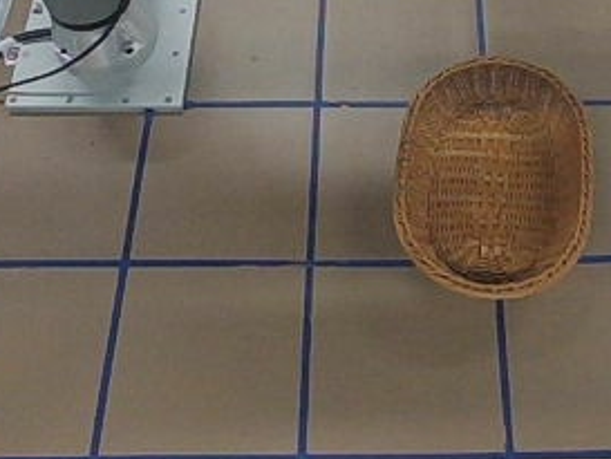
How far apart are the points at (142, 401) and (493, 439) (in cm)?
41.5
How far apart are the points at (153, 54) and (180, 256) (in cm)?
31.8
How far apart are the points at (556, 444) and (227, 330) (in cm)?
41.7
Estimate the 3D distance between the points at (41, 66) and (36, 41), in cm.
4.6
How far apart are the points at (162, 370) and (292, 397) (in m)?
0.162
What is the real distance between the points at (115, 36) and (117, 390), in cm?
47.5
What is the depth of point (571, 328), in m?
1.019
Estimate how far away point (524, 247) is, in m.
1.054
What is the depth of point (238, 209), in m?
1.102
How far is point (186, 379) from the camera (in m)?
0.993
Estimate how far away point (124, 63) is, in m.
1.188
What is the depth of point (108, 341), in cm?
101.3
